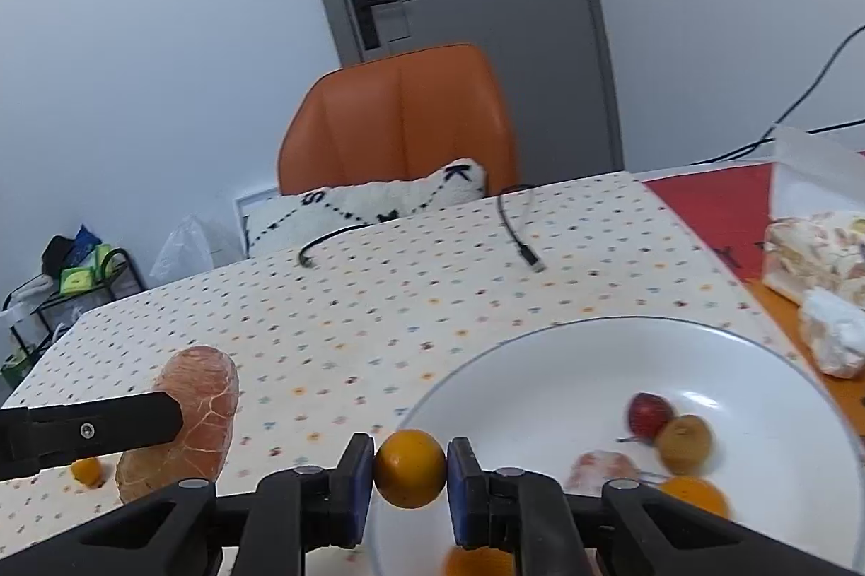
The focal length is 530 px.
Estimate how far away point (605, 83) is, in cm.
160.1
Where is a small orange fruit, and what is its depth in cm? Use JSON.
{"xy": [410, 468], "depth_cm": 12.8}
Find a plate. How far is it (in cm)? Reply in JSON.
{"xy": [541, 378], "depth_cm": 27.0}
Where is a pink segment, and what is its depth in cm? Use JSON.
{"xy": [598, 468], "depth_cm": 19.4}
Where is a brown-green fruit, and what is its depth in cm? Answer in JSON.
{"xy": [686, 444], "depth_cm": 20.5}
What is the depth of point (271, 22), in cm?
147.9
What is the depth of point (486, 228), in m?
0.509
